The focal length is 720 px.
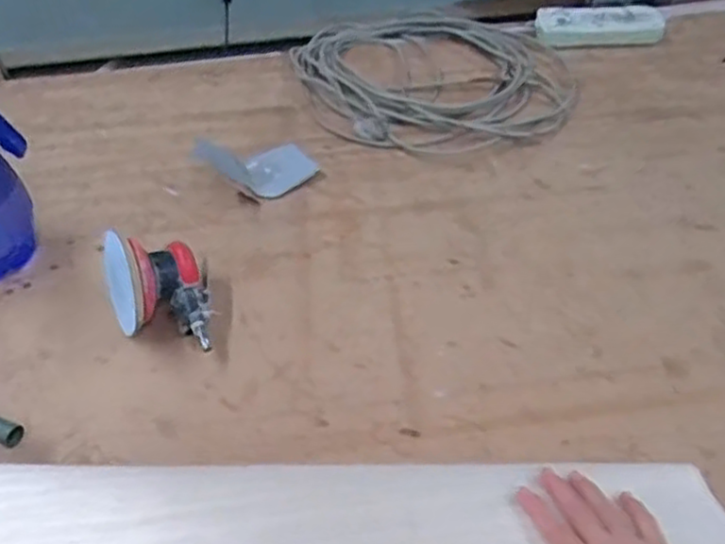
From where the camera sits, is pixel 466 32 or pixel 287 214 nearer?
pixel 287 214

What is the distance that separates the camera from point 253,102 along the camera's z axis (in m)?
1.17

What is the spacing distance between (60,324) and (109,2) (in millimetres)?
1986

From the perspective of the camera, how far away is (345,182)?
97.2 centimetres

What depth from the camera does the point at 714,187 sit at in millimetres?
919

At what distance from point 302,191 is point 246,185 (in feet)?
0.24

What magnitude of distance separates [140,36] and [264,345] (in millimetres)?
2072

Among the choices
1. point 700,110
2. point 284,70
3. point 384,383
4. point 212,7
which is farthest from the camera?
point 212,7

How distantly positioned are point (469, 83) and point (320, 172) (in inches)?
11.29

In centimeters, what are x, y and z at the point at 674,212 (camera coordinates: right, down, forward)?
(38.4, -7.3, 88.5)

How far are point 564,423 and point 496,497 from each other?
0.610 ft

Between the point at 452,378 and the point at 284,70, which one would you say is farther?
the point at 284,70

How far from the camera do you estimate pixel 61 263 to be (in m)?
0.89

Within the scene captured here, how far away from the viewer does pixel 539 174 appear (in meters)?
0.94

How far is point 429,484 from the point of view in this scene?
0.57 meters

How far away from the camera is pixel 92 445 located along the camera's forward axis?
0.71 m

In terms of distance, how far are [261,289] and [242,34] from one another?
75.05 inches

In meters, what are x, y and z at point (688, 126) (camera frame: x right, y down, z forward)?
(0.456, -0.204, 1.006)

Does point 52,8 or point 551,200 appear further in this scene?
point 52,8

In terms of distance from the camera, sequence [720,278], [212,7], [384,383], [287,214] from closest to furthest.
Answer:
1. [384,383]
2. [720,278]
3. [287,214]
4. [212,7]

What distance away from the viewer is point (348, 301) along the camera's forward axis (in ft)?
2.68

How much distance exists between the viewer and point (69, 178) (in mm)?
1002

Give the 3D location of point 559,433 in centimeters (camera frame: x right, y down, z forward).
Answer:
(19.3, 15.8, 70.4)
